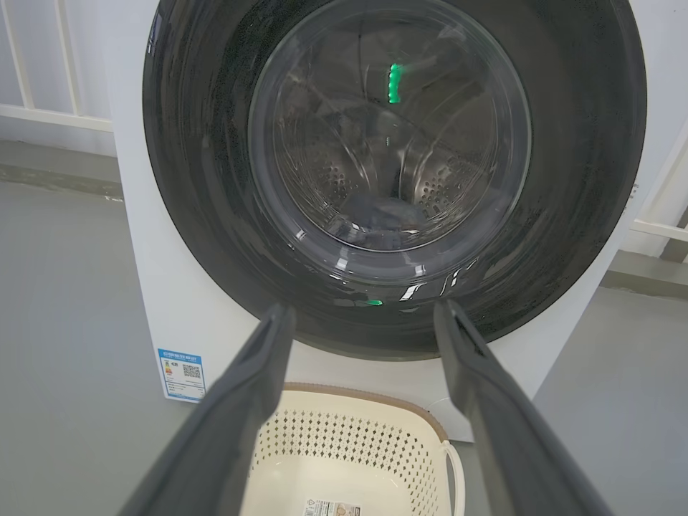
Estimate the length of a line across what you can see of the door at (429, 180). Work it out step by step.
Real size: about 44.6 cm
Endpoints: (155, 180), (633, 180)
Apparent size = 633 - 155 = 478 px
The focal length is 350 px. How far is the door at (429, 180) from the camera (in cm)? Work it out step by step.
Depth = focal length * real size / apparent size = 350 * 44.6 / 478 = 32.7 cm
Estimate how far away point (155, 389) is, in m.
0.588
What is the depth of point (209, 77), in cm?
30.6
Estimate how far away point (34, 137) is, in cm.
108.9
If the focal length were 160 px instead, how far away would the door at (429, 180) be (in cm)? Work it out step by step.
Depth = focal length * real size / apparent size = 160 * 44.6 / 478 = 14.9 cm
